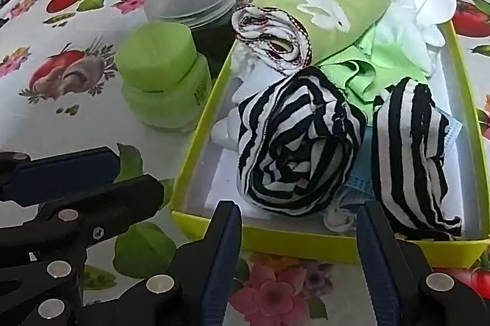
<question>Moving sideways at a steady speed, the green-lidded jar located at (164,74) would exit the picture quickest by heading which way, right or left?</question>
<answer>left</answer>
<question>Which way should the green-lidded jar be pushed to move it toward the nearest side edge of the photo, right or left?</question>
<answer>left</answer>
